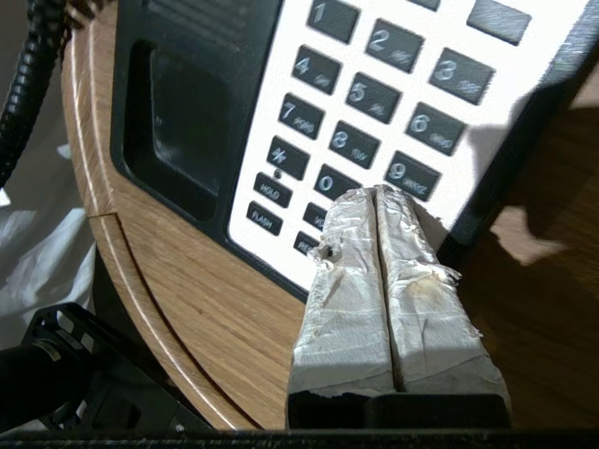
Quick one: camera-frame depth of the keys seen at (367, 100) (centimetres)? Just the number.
11.6
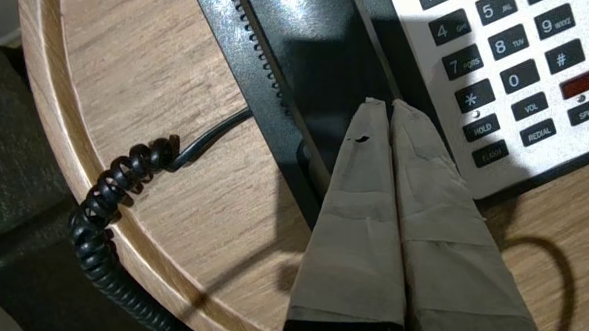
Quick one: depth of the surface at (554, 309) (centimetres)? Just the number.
24.0
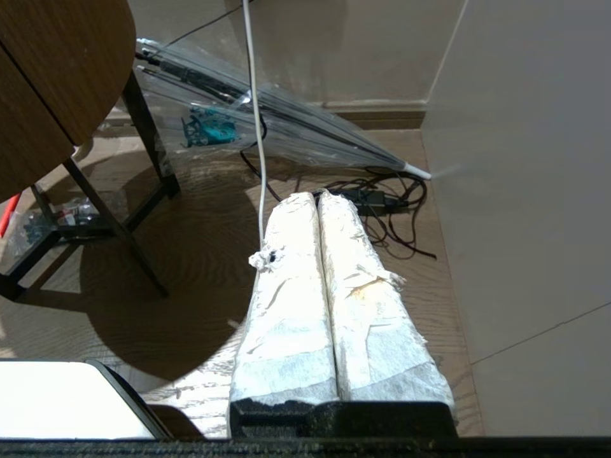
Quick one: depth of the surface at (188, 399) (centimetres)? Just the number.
64.5
